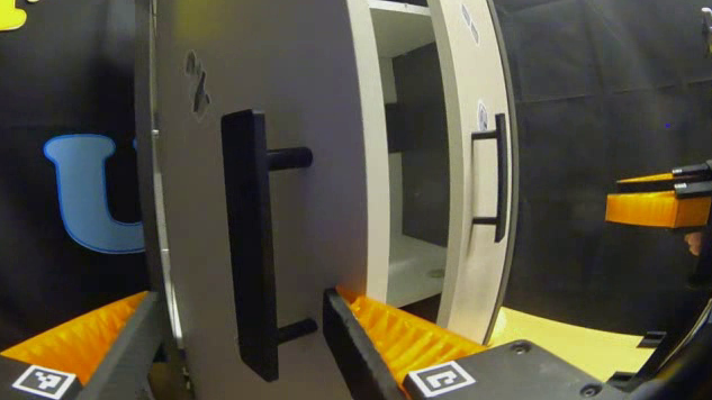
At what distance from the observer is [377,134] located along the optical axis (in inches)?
5.50

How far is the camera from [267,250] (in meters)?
0.140

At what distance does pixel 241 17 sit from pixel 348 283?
17.6 cm

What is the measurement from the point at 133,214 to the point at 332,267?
27.48 inches

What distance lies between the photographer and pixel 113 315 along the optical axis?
0.343 feet

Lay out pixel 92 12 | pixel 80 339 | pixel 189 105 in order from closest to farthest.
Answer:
pixel 80 339
pixel 189 105
pixel 92 12

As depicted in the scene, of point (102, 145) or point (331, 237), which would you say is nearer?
point (331, 237)

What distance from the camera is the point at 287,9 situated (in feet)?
0.495

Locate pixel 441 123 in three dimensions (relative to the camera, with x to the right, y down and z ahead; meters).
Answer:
(0.173, -0.159, 0.681)

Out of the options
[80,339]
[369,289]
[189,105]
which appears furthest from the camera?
[189,105]

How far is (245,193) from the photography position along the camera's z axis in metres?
0.137

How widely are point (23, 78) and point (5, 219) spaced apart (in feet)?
1.145

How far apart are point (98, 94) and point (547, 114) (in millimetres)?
1369

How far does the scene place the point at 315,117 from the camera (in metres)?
0.154

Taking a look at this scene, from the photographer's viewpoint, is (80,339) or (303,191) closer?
(80,339)

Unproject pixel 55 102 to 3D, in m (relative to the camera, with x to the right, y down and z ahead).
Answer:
(-0.597, -0.202, 0.513)

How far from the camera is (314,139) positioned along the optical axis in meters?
0.157

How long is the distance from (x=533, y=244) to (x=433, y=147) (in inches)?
32.34

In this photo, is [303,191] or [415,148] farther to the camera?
[415,148]

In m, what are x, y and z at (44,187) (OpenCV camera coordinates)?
(-0.617, 0.005, 0.531)

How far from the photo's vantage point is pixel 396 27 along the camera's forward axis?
53.2 centimetres

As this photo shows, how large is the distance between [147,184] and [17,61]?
56.2cm

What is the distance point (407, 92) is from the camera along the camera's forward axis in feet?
2.414
